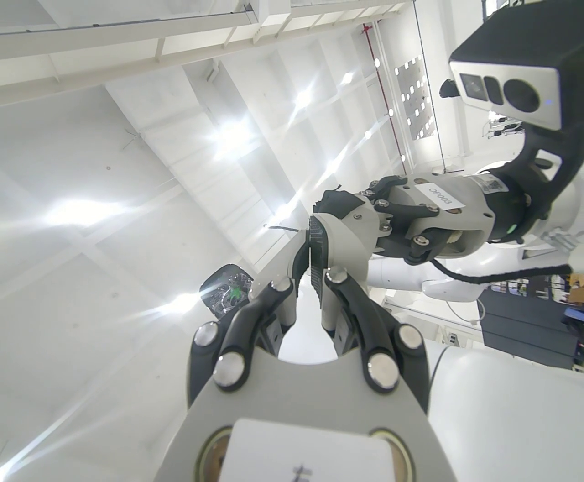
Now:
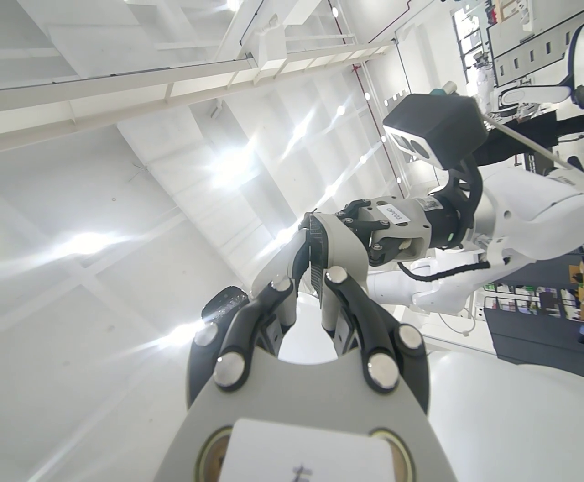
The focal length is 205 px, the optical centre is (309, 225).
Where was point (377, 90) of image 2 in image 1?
[388, 56]
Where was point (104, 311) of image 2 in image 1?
[106, 280]
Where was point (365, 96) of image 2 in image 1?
[374, 62]
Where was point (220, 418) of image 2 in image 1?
on the gripper
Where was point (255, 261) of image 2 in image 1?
[255, 236]
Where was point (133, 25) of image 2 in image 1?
out of view
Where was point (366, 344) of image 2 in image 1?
on the gripper
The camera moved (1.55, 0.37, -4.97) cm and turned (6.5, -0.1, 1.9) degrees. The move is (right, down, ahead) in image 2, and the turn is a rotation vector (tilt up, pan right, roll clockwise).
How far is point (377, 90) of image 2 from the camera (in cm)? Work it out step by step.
Match in image 1: (388, 56)
Lens distortion: small
Corrected for the turn = (388, 56) rotated by (-6.5, 0.1, -1.9) degrees = (377, 90)
Shift in x = 377 - 377 = 0 px, too small to triangulate
Estimated depth ~ 611.0 cm
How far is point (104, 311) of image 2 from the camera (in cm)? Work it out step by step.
Match in image 1: (106, 280)
Lens distortion: small
Corrected for the turn = (106, 280) rotated by (-6.5, 0.1, -1.9) degrees = (101, 313)
Shift in x = 101 - 104 = -3 px, too small to triangulate
Estimated depth ~ 235.9 cm
